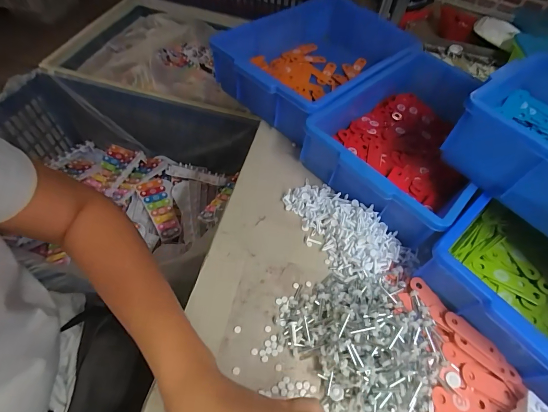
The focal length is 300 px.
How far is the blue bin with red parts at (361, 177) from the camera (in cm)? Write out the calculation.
Edges: (311, 116), (451, 225)
True size ≈ 30.9 cm
Apparent size = √((451 - 311)² + (225 - 116)²) = 177 px
Depth = focal length · true size / apparent size = 300 · 30.9 / 177 = 52.4 cm
